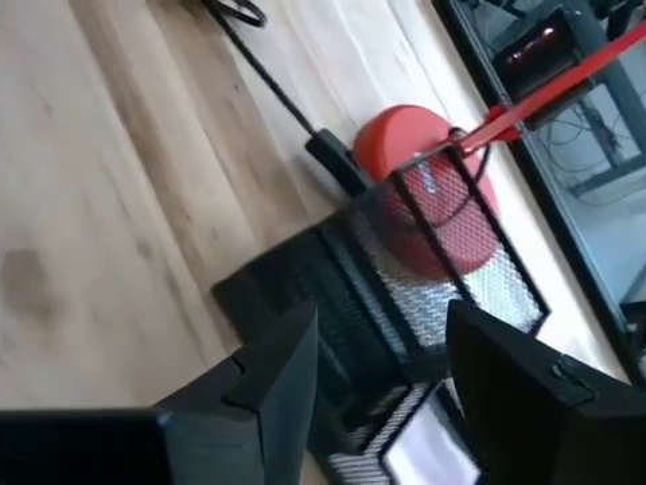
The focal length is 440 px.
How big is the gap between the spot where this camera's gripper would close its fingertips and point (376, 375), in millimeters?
154

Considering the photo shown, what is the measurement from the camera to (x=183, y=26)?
0.278m

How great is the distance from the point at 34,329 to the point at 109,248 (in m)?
0.045

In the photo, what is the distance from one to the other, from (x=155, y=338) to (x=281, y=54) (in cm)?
22.3

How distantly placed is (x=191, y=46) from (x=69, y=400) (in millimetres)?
211

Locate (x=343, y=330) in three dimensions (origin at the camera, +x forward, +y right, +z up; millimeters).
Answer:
(247, 12, -50)

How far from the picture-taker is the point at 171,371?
0.201m

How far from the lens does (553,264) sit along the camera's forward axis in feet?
1.506

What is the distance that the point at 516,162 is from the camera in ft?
1.613

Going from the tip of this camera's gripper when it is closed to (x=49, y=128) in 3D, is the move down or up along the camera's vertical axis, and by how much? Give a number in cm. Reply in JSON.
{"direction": "up", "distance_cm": 7.1}

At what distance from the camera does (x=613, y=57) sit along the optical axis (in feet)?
1.014

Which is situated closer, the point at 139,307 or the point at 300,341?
the point at 300,341

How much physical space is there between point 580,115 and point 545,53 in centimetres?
51.3

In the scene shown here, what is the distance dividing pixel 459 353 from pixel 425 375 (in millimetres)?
150

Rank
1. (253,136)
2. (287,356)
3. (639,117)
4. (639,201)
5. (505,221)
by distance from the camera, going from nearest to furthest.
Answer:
1. (287,356)
2. (253,136)
3. (505,221)
4. (639,117)
5. (639,201)

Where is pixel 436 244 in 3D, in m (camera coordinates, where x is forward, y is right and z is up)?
(0.183, 0.049, -0.001)

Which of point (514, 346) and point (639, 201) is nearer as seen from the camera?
point (514, 346)

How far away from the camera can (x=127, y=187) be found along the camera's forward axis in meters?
0.220

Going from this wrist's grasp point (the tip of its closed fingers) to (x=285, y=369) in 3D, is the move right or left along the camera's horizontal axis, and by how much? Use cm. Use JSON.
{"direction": "left", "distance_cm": 2.3}

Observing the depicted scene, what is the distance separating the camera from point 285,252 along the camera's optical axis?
0.228 metres

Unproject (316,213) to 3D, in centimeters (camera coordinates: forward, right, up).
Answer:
(28.7, -0.3, 1.9)

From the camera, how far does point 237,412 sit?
0.056 metres

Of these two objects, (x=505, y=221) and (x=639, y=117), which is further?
(x=639, y=117)

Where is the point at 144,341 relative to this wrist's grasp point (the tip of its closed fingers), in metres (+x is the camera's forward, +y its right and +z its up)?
(0.091, -0.096, -0.026)

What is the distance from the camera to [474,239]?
0.749ft

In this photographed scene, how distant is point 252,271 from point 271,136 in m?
0.113

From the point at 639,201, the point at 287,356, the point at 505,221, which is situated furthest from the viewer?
the point at 639,201
